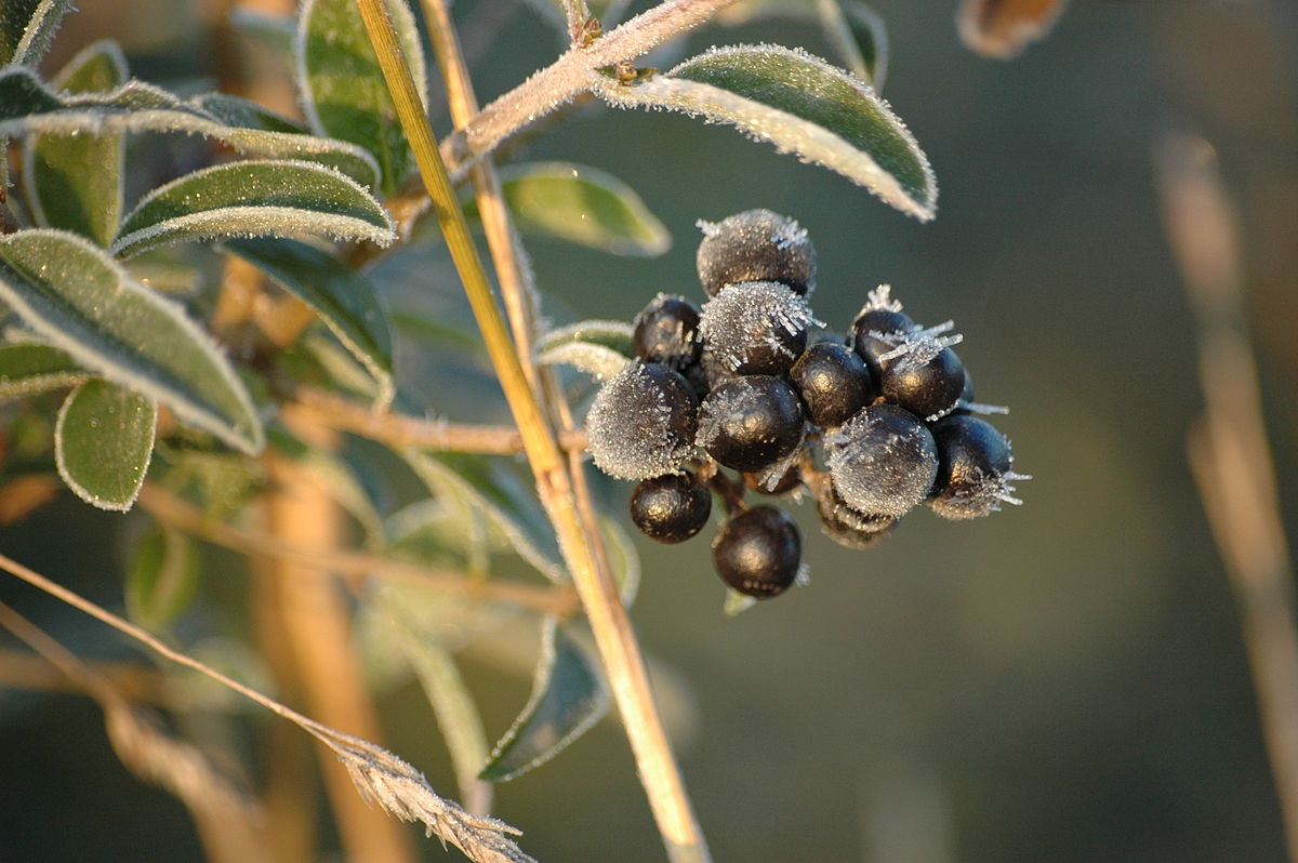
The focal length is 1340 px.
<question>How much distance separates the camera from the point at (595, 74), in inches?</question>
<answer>3.5 in</answer>
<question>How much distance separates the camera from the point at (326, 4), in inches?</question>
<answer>4.3 in</answer>
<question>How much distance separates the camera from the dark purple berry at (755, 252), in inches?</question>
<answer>3.8 in</answer>
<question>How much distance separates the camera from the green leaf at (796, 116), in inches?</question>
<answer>3.2 in</answer>
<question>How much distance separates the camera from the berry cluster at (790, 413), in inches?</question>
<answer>3.5 in</answer>
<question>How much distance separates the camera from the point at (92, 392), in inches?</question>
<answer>3.8 in</answer>
